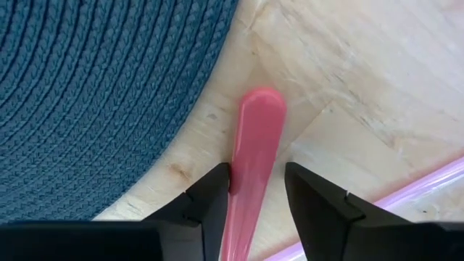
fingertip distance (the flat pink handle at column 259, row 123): 2.8cm
